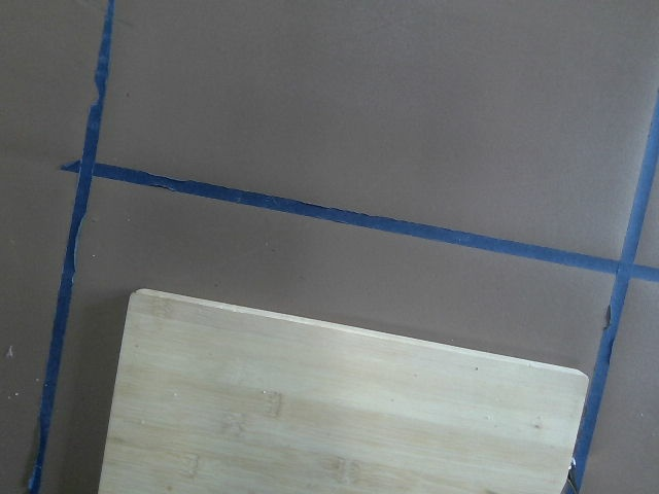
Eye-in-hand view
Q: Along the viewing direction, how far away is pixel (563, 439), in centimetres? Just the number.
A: 34.7
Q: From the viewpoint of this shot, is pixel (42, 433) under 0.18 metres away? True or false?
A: false
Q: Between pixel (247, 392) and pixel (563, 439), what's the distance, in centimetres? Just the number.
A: 23.3
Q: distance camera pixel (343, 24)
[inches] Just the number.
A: 13.6
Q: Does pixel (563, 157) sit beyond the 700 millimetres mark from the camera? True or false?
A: false
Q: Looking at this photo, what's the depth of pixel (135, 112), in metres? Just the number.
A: 0.349
